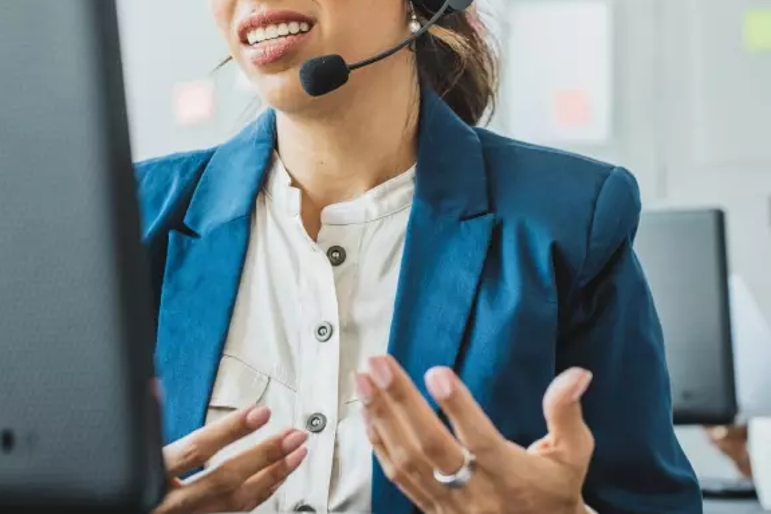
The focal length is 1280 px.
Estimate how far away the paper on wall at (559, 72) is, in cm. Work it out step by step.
Edge pixels: (558, 0), (558, 144)
True span ≈ 37.7 cm
Apparent span = 144 − 0 = 144 px
Depth = focal length × true span ÷ apparent span = 1280 × 37.7 ÷ 144 = 335.1 cm
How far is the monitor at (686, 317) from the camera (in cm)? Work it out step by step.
Edge pixels: (678, 209), (693, 425)
True span ≈ 33.2 cm
Apparent span = √((693 − 678)² + (425 − 209)²) = 217 px
Depth = focal length × true span ÷ apparent span = 1280 × 33.2 ÷ 217 = 195.8 cm
